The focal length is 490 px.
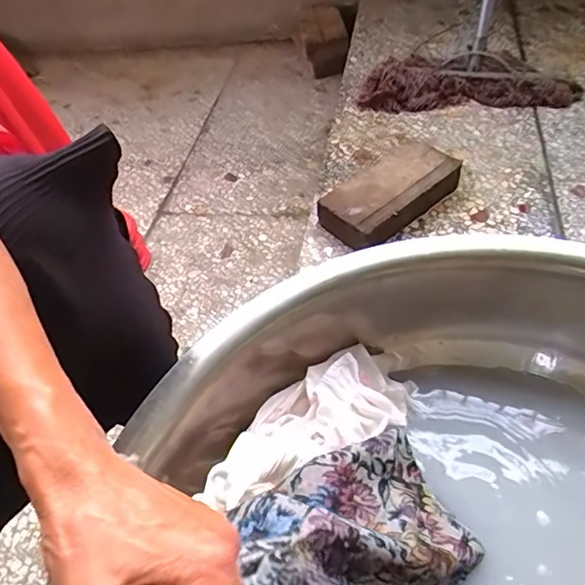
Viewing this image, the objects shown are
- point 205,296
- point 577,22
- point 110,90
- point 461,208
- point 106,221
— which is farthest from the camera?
point 110,90

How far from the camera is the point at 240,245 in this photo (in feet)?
2.97

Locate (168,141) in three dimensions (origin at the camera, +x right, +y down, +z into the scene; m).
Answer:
(-0.292, -0.355, 1.149)

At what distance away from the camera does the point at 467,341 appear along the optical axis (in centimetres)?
52.3

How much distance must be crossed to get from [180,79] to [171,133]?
0.662 feet

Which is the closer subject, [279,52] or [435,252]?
[435,252]

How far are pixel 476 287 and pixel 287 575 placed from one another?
334 millimetres

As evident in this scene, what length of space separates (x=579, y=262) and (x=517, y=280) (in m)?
0.06

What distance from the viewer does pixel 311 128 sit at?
1.10m

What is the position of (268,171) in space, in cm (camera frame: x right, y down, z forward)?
(-5.0, -25.3, 102.3)

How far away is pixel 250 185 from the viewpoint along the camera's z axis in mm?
1008

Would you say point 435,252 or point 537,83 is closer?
point 435,252

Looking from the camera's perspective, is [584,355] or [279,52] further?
[279,52]

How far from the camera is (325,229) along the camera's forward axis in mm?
750

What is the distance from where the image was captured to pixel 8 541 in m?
0.63

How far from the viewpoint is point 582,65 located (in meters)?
1.03

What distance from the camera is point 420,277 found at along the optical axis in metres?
0.50

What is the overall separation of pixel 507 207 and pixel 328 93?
0.59 m

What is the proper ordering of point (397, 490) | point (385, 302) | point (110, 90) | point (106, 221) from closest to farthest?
point (106, 221)
point (397, 490)
point (385, 302)
point (110, 90)

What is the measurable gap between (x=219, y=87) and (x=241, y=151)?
251mm

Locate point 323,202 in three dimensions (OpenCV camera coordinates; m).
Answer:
(0.047, -0.136, 0.737)

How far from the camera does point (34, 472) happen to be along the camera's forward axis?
0.722 ft

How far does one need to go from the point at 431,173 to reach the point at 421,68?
0.36 m
